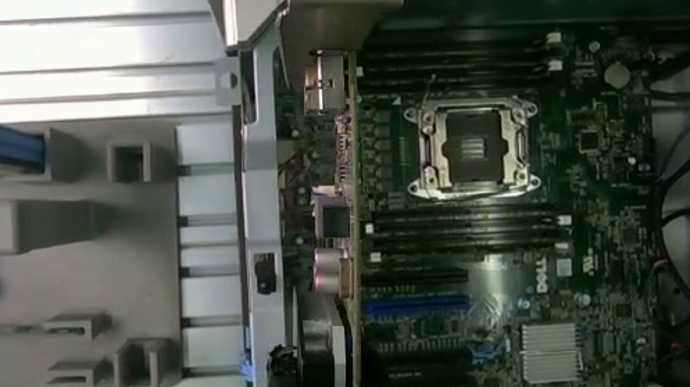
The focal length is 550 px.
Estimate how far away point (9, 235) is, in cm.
28.1
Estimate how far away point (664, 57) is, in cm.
43.2
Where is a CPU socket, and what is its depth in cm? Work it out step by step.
Location: (472, 140)
Opposite edges: (419, 151), (528, 146)
Size in pixels = sqrt((528 - 419)^2 + (151 - 146)^2) = 109 px
Physical size: about 8.3 cm
Distance from the camera = focal length * physical size / size in pixels = 550 * 8.3 / 109 = 41.9 cm
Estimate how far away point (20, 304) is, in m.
0.421
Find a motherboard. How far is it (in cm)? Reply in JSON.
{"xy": [506, 248], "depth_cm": 41.6}
